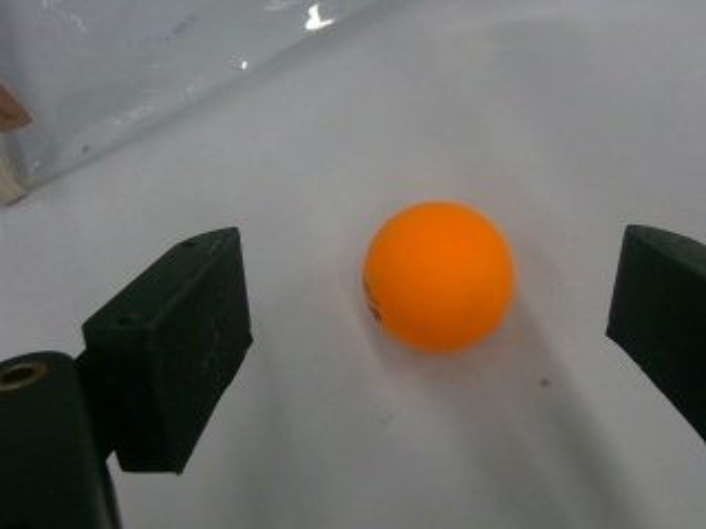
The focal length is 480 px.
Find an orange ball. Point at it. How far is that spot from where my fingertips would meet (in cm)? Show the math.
Where the fingertips would meet: pixel (434, 292), depth ≈ 11.2 cm
Orange ball: pixel (437, 274), depth ≈ 11.5 cm
Forward = object depth − fingertip depth = 11.5 − 11.2 = 0.3 cm
Right of the fingertips ≈ 0.1 cm
Down from the fingertips ≈ -0.4 cm
Straight-line distance = √(forward² + right² + down²) = √(0.3² + 0.1² + (-0.4)²) = 0.5 cm
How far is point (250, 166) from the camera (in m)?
0.17
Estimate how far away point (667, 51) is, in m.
0.17
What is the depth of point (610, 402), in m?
0.14
